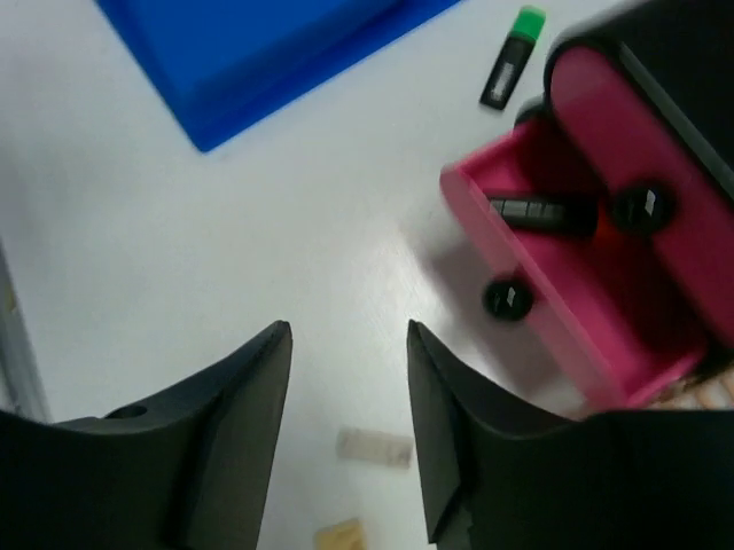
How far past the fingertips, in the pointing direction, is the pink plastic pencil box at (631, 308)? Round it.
I'd say 8 centimeters.
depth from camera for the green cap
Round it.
Its depth is about 41 centimeters.
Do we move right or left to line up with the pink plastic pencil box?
Looks like right.
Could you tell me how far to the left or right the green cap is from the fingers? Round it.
It comes to 16 centimeters right.
